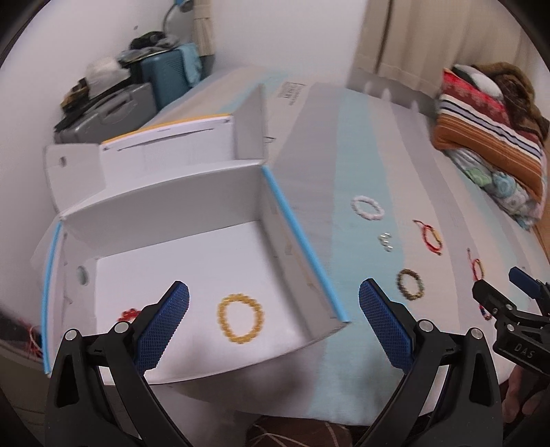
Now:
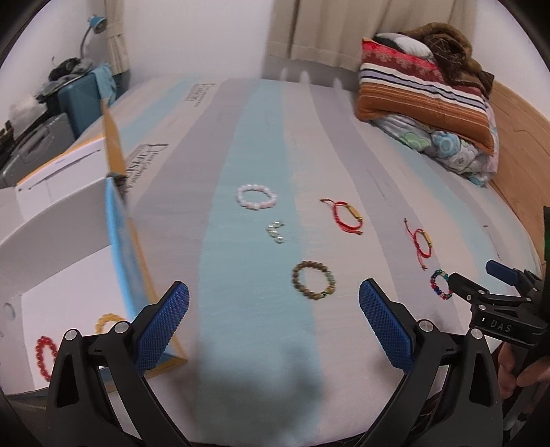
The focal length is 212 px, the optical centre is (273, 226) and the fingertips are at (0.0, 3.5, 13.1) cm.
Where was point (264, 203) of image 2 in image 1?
[376, 215]
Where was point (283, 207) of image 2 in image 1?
[387, 221]
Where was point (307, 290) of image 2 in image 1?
[406, 291]
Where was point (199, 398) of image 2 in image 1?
[321, 374]
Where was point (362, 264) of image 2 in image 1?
[439, 279]
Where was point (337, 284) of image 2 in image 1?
[424, 290]
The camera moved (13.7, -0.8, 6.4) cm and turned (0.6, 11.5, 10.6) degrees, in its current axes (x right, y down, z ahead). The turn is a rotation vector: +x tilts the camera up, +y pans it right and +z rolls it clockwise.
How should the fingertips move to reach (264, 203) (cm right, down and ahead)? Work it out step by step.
In image 1: (376, 215)
Lens distortion: too large to triangulate
Depth by eye ≈ 37.0 cm
Right of the camera = (x − centre x) × depth ÷ focal length = (264 − 273) × 37.0 ÷ 212 = -1.6 cm
Down from the camera = (y − centre y) × depth ÷ focal length = (203 − 226) × 37.0 ÷ 212 = -4.0 cm
Offset = (right, down, depth) − fingertips = (-1.6, -4.0, 37.0) − (0.0, 3.5, 13.1) = (-1.6, -7.5, 23.9) cm
If I closed now, would that point be between the fingertips? no
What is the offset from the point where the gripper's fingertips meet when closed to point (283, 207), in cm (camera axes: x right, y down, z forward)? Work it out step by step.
In image 1: (387, 221)
Lens distortion: too large to triangulate
Depth by eye ≈ 37.9 cm
Right of the camera = (x − centre x) × depth ÷ focal length = (283 − 273) × 37.9 ÷ 212 = 1.8 cm
Down from the camera = (y − centre y) × depth ÷ focal length = (207 − 226) × 37.9 ÷ 212 = -3.4 cm
Offset = (right, down, depth) − fingertips = (1.8, -3.4, 37.9) − (0.0, 3.5, 13.1) = (1.8, -6.9, 24.8) cm
If I closed now, would that point be between the fingertips? no
